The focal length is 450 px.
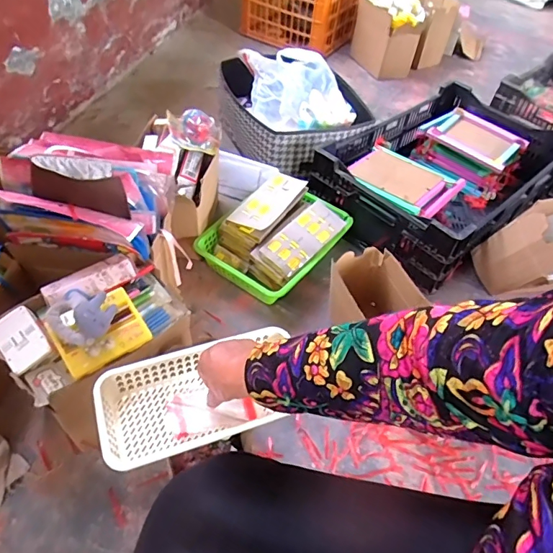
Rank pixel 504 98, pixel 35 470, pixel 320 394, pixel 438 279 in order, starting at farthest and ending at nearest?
pixel 504 98, pixel 438 279, pixel 35 470, pixel 320 394

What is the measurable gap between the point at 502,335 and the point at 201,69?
1.784m

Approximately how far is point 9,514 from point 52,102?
109.6 cm

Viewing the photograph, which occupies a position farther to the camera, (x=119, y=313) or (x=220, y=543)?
(x=119, y=313)

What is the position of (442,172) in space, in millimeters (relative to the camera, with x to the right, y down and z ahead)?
(497, -311, 1343)

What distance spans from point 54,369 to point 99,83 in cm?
123.0

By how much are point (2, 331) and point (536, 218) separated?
958 millimetres

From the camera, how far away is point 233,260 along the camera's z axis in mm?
1006

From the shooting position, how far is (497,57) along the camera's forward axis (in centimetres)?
206.2

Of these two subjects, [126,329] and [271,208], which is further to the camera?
[271,208]

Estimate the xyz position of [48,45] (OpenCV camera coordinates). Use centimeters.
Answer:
(-64.2, -65.2, 126.3)

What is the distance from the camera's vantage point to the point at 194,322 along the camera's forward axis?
0.933 meters

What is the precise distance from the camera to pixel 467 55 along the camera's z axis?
206.8 centimetres

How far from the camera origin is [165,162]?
0.786 meters

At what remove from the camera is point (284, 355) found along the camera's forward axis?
17.99 inches

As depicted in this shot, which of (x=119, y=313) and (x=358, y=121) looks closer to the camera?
(x=119, y=313)

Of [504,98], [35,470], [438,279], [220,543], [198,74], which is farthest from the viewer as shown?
[198,74]

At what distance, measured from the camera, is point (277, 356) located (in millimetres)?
461

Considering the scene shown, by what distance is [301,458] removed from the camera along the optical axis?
2.530 feet

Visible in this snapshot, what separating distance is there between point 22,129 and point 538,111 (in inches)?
56.49

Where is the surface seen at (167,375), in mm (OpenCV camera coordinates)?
(-152, 138, 625)

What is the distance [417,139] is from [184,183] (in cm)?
75.4

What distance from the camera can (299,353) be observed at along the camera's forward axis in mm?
441
